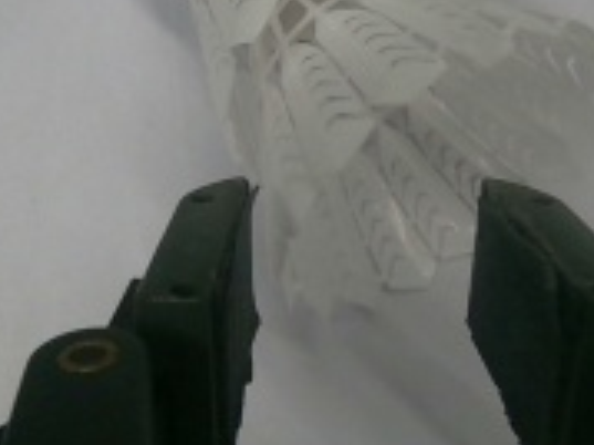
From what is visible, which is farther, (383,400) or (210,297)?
(383,400)

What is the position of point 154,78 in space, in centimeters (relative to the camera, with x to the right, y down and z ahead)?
(-3.3, -3.4, 16.8)

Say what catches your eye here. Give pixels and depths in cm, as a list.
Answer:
- shuttlecock [353,38]: 10.4 cm

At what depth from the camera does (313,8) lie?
10.9 cm

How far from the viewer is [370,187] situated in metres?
0.151

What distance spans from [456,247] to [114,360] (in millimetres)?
90

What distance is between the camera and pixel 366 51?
0.102m

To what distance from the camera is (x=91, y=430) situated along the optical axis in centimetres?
6.3

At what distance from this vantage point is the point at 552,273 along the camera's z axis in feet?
0.263

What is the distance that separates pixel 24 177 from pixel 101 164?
0.060 ft

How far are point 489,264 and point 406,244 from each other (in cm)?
5.0

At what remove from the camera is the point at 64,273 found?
0.515 feet

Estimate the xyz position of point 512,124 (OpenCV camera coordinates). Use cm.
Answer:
(4.5, -2.1, 15.1)

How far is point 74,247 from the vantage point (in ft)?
0.519

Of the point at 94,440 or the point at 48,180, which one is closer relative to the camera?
the point at 94,440

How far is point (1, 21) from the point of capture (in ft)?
0.588

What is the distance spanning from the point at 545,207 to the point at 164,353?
0.053m

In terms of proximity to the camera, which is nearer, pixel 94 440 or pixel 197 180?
pixel 94 440
